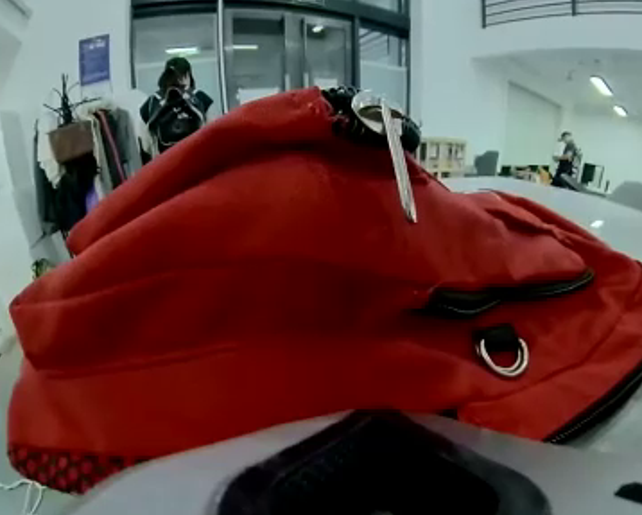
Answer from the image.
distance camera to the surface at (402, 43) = 3.33 m.
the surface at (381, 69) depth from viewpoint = 3.36 m.
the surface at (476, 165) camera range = 3.20 m.
